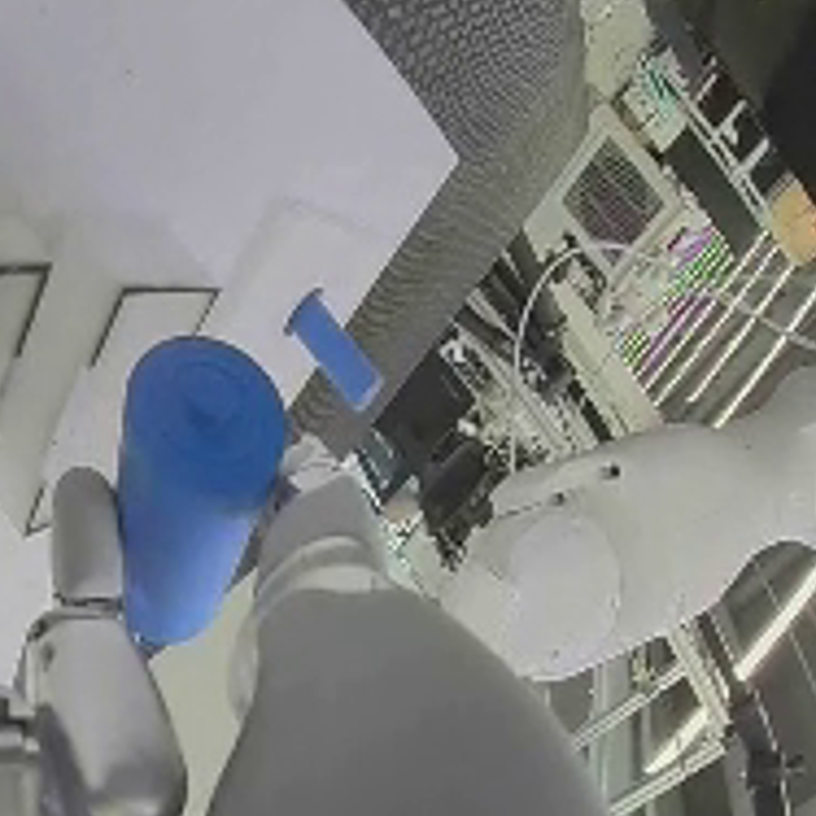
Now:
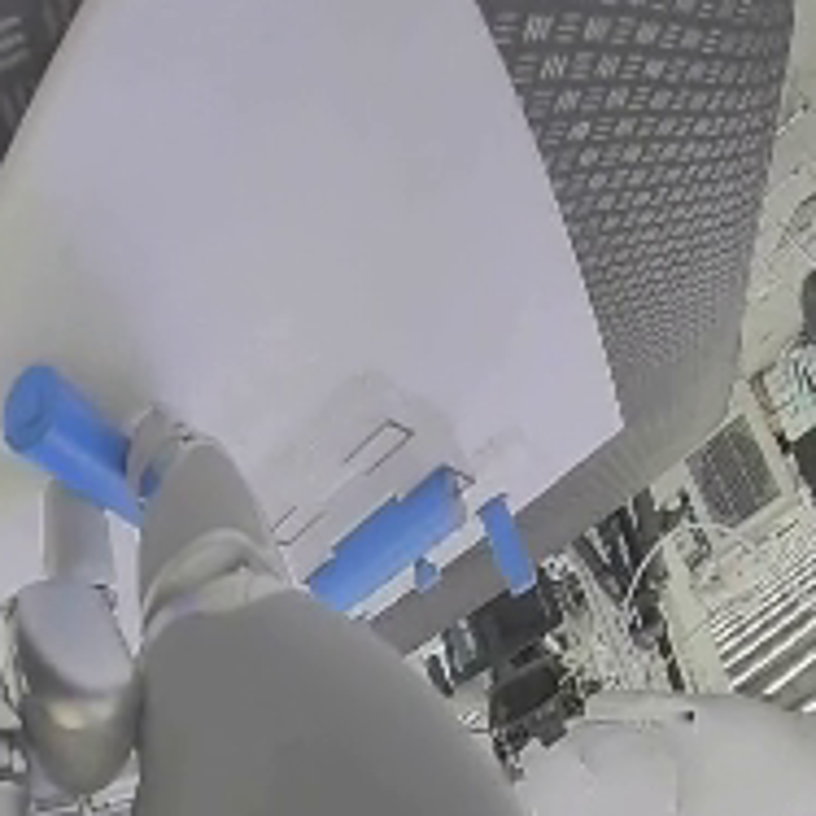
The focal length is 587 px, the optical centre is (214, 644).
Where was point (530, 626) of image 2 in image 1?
[442, 417]
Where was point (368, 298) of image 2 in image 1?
out of view
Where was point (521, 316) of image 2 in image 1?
[187, 30]
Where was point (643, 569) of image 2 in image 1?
[527, 322]
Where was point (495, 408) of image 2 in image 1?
[233, 186]
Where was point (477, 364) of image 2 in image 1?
[152, 131]
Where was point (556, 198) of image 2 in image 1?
out of view
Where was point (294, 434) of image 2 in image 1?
out of view
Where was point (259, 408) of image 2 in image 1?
out of view
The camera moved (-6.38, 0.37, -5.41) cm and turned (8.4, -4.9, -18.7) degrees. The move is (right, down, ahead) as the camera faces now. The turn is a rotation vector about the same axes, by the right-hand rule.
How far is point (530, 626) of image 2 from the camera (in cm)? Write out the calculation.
Same point in image 1: (442, 417)
Lens distortion: too large to triangulate
Estimated depth ≈ 173.6 cm
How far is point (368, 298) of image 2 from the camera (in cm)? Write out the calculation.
Same point in image 1: out of view, so can't triangulate
Estimated depth ≈ 12.5 cm
